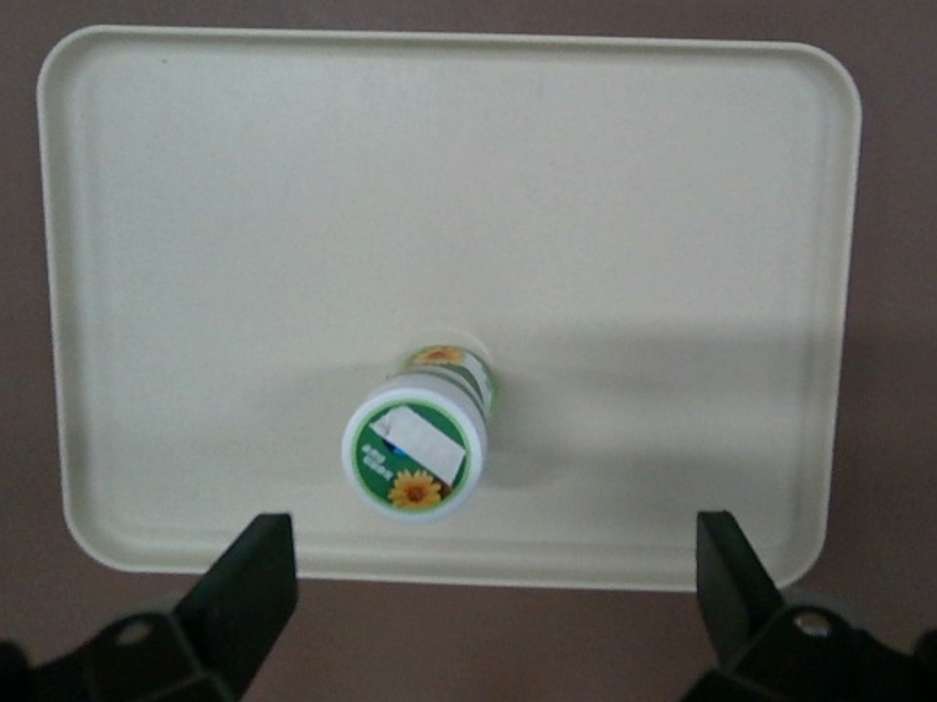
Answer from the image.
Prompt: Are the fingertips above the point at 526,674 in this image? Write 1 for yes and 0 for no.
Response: 1.

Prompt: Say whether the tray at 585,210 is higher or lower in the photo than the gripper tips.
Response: In the photo, the tray at 585,210 appears higher than the gripper tips.

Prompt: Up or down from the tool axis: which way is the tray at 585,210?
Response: The gripper should go up.

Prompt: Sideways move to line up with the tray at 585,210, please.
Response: About 3.0 cm right, I think.

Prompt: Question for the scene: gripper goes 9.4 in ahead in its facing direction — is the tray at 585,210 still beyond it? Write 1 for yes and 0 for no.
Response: 0

